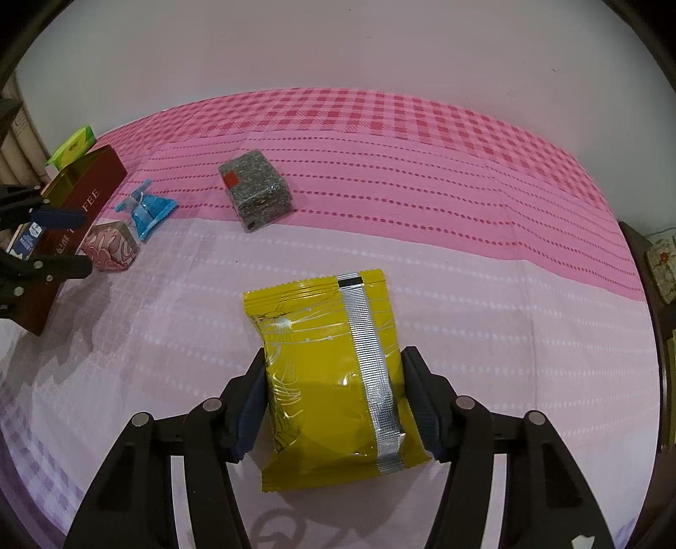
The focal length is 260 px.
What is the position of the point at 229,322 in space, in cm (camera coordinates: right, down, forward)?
(-5.9, 2.0, 13.4)

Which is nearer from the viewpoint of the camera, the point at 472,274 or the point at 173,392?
the point at 173,392

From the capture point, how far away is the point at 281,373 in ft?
0.335

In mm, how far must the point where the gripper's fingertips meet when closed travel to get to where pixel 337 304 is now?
29

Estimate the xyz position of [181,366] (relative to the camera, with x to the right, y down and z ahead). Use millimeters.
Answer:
(-86, 44, 121)

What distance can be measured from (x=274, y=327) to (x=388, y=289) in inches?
2.56

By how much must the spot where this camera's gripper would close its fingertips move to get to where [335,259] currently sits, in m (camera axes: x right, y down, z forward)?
(-0.002, -0.053, 0.023)

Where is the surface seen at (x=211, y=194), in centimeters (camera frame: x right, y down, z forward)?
(-10.4, -7.6, 18.7)

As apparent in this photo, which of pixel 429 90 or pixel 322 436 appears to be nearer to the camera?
pixel 322 436

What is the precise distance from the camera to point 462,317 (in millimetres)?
133

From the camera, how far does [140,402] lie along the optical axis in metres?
0.108

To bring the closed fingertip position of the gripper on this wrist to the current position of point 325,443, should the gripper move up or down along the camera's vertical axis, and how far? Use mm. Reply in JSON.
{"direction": "down", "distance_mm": 25}

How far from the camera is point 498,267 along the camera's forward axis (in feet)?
0.487

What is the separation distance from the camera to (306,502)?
8.9cm

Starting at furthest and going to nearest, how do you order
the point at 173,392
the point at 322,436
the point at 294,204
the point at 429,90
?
the point at 429,90 > the point at 294,204 > the point at 173,392 > the point at 322,436

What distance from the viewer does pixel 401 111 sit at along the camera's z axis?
0.258m

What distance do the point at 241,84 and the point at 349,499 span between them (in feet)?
1.662

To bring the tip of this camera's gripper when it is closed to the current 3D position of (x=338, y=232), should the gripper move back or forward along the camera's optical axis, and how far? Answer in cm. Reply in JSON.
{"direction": "forward", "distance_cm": 3.3}

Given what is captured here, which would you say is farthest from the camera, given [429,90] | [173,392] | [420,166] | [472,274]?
[429,90]

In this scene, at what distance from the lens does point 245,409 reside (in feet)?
0.249

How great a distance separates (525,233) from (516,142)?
191 millimetres

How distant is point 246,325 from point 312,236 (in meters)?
0.068

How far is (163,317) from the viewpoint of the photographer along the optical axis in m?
0.135

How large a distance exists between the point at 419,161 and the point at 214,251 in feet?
0.601

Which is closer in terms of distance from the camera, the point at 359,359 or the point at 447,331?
the point at 359,359

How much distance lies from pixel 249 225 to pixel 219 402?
0.118 metres

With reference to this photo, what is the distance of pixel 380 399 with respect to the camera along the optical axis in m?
0.098
